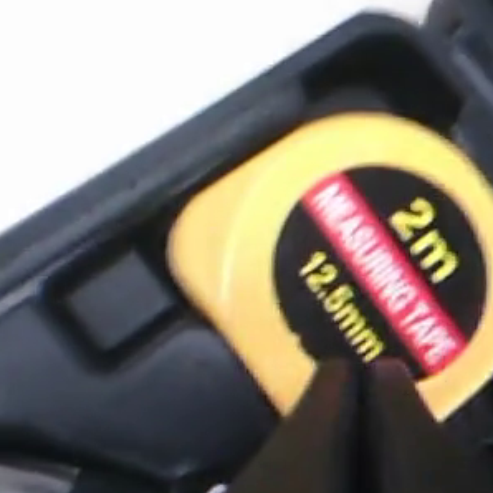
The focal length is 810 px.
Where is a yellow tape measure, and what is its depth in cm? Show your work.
Location: (348, 258)
Edges: (270, 148), (461, 402)
Size in pixels = sqrt((461 - 270)^2 + (402 - 148)^2) = 318 px
Actual size: about 5.5 cm
Distance = focal length * actual size / size in pixels = 810 * 5.5 / 318 = 14.0 cm
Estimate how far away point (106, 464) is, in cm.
12.9
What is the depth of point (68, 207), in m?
0.133
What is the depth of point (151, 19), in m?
0.184
